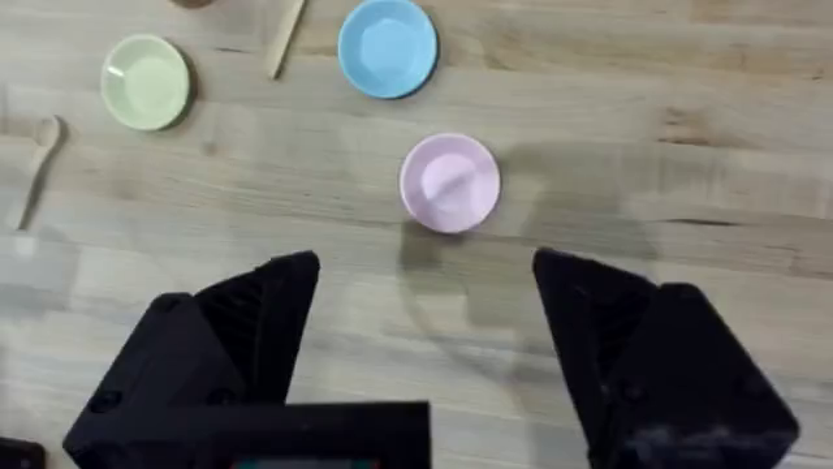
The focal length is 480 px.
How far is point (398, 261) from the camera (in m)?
0.396
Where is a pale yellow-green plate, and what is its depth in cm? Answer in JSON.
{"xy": [146, 84], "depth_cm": 40.6}
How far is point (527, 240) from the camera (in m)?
0.382
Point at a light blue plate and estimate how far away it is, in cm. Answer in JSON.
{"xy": [388, 33], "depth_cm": 37.7}
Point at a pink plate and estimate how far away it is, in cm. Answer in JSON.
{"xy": [449, 176], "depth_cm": 37.7}
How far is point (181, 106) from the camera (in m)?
0.397
